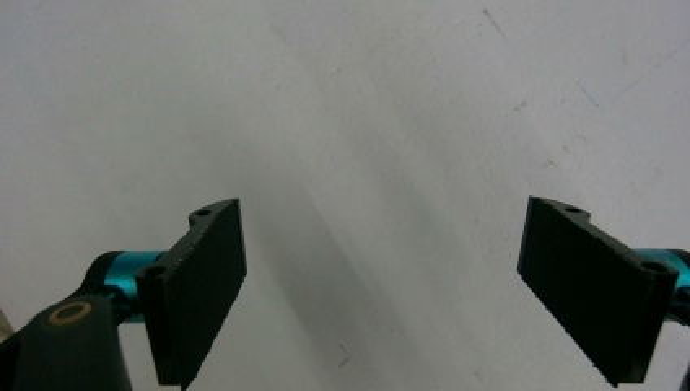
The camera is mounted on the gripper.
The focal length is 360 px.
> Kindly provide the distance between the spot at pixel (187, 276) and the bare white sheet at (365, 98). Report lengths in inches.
Approximately 4.3 inches
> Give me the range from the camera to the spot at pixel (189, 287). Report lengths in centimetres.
Approximately 7.1 centimetres
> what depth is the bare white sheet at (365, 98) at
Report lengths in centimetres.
Approximately 15.4 centimetres
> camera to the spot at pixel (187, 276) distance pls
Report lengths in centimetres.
Approximately 7.1 centimetres
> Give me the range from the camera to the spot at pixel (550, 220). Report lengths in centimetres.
Approximately 8.8 centimetres
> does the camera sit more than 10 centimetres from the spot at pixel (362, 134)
Yes
